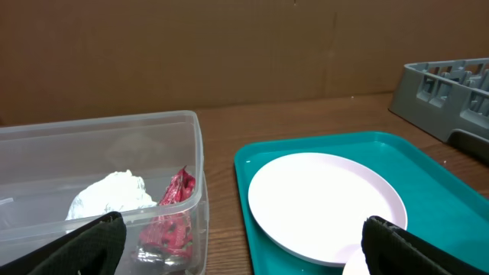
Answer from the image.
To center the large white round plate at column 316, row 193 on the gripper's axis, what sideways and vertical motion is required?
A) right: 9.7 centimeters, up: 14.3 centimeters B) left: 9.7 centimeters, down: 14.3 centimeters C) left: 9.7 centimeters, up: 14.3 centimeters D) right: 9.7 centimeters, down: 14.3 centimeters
D)
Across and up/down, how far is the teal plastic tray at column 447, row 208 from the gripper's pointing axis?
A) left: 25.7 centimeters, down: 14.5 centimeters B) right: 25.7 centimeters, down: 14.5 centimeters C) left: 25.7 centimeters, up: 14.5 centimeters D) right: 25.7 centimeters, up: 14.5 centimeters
B)
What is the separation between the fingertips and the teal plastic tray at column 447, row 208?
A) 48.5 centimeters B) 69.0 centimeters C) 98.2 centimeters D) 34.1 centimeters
D)
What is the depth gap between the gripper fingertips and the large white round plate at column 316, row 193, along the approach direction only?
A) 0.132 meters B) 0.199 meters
B)
